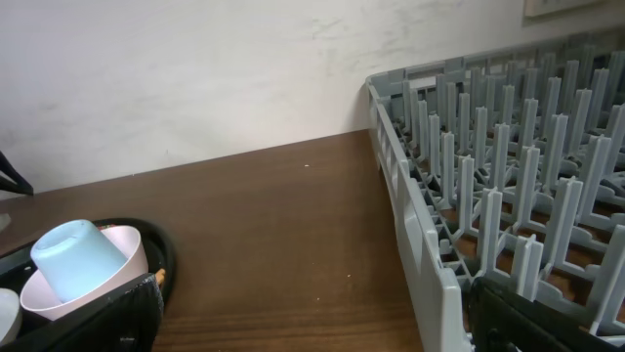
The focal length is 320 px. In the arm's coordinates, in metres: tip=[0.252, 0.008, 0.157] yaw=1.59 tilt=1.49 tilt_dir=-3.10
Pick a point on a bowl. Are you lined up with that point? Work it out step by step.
Bowl: at (40, 301)
Where the gripper would land if lowered vertically: below the picture
Error right in the picture ≈ -0.312 m
Error up in the picture ≈ 0.148 m
Picture right, in the arm's axes = (cos(yaw), sin(yaw)) = (cos(1.59), sin(1.59)) = (-0.019, 1.000)
Picture up, in the arm's axes = (-sin(yaw), cos(yaw)) = (-1.000, -0.019)
Move = error right × picture right + error up × picture up = -0.312 × (-0.019, 1.000) + 0.148 × (-1.000, -0.019) = (-0.142, -0.315) m
Goal = tip + move = (0.252, 0.008) + (-0.142, -0.315) = (0.110, -0.307) m
Distance to move = √((-0.142)² + (-0.315)²) = 0.346 m
Lined up (within 0.02 m)? 0.346 ≥ 0.02, so no
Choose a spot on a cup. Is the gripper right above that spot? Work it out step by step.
Cup: at (76, 257)
Where the gripper would land if lowered vertically: below the picture
Error right in the picture ≈ -0.273 m
Error up in the picture ≈ 0.174 m
Picture right, in the arm's axes = (cos(yaw), sin(yaw)) = (cos(1.59), sin(1.59)) = (-0.019, 1.000)
Picture up, in the arm's axes = (-sin(yaw), cos(yaw)) = (-1.000, -0.019)
Move = error right × picture right + error up × picture up = -0.273 × (-0.019, 1.000) + 0.174 × (-1.000, -0.019) = (-0.169, -0.276) m
Goal = tip + move = (0.252, 0.008) + (-0.169, -0.276) = (0.083, -0.268) m
Distance to move = √((-0.169)² + (-0.276)²) = 0.324 m
Lined up (within 0.02 m)? 0.324 ≥ 0.02, so no
